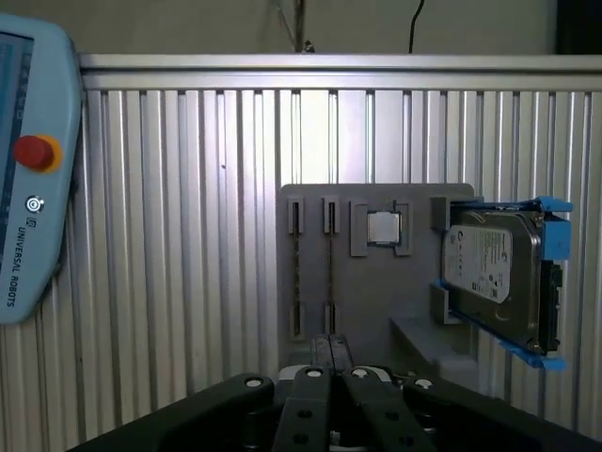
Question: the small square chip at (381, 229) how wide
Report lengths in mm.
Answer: about 34 mm

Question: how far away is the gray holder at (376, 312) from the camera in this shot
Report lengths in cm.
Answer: about 39.9 cm

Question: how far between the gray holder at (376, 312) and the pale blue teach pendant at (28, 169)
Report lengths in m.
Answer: about 0.376 m

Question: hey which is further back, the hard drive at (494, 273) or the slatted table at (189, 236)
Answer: the slatted table

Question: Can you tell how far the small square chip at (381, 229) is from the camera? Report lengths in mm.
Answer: about 386 mm

